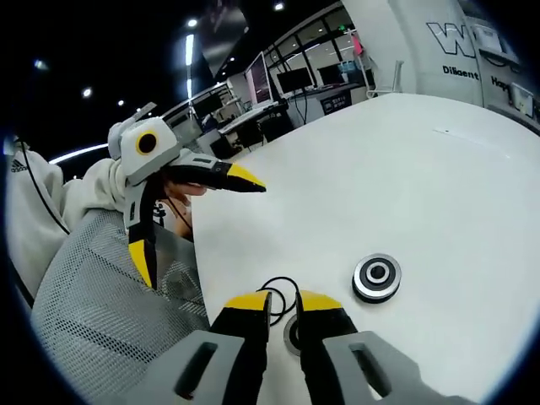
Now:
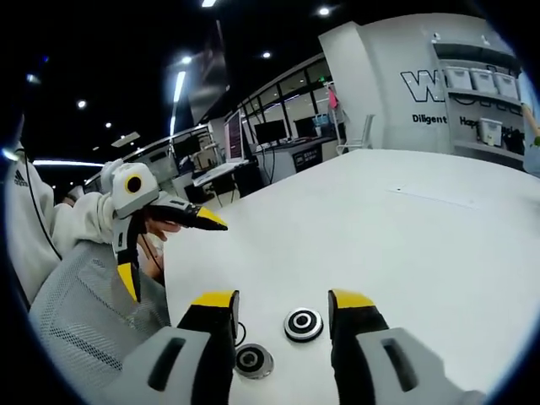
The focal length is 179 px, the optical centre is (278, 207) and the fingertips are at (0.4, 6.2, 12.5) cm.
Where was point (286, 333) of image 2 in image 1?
[355, 291]
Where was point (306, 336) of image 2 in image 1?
[382, 294]
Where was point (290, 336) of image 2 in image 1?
[361, 294]
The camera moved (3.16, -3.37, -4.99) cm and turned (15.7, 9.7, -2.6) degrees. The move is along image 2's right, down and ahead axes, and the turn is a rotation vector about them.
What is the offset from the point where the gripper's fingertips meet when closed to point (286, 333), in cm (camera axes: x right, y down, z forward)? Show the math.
Match in image 1: (355, 291)
Lens distortion: too large to triangulate
Depth ≈ 16.3 cm
Right of the camera ≈ 0.9 cm
Down from the camera ≈ 14.1 cm
From the fingertips = (right, down, depth) - fingertips = (0.9, 14.1, 16.3) - (0.4, 6.2, 12.5) = (0.5, 7.9, 3.8) cm
Between the fingers? no
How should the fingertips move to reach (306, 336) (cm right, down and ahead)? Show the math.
Match in image 1: (382, 294)
Lens distortion: too large to triangulate
Depth ≈ 14.8 cm
Right of the camera ≈ 3.0 cm
Down from the camera ≈ 13.3 cm
From the fingertips = (right, down, depth) - fingertips = (3.0, 13.3, 14.8) - (0.4, 6.2, 12.5) = (2.6, 7.1, 2.3) cm
Between the fingers? no
